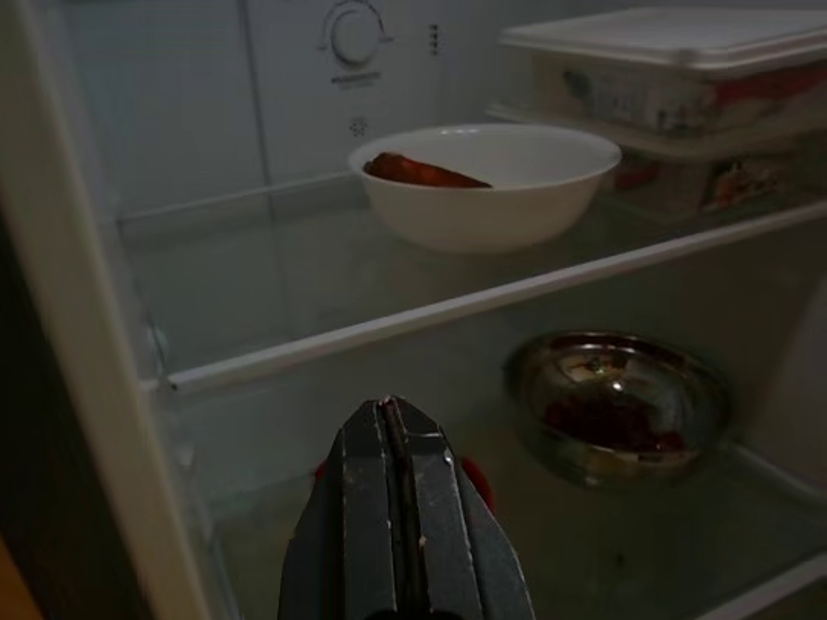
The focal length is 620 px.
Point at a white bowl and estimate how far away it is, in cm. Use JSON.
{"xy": [568, 156], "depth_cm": 36.2}
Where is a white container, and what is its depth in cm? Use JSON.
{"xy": [696, 72], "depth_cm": 29.0}
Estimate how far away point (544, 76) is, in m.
0.39
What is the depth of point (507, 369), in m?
0.47
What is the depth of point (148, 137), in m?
0.41
